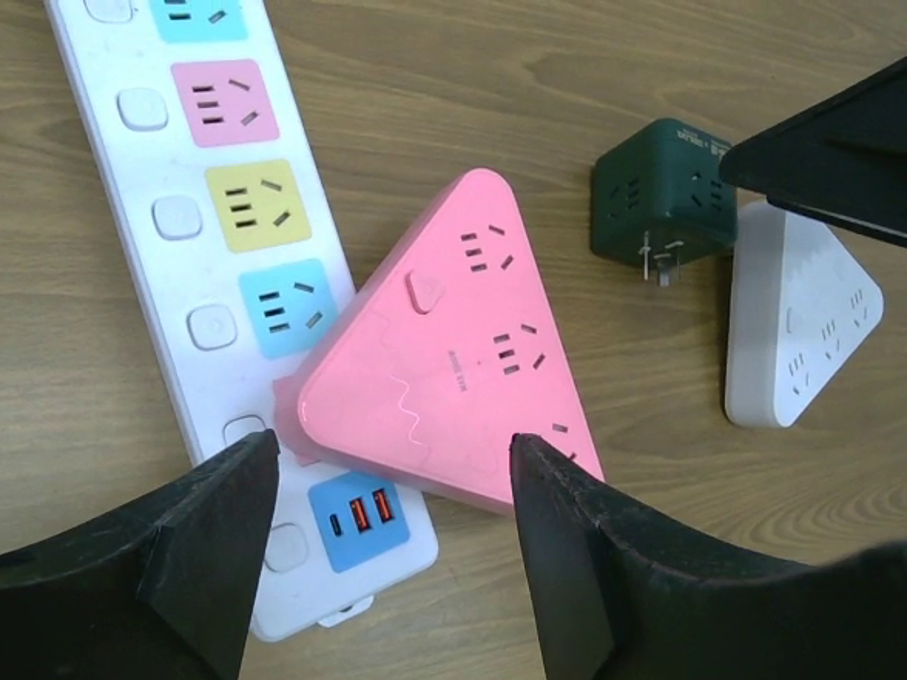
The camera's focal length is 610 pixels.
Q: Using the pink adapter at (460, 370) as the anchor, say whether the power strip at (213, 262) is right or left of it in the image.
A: Left.
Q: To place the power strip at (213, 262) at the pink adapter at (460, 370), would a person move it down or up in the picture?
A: Down.
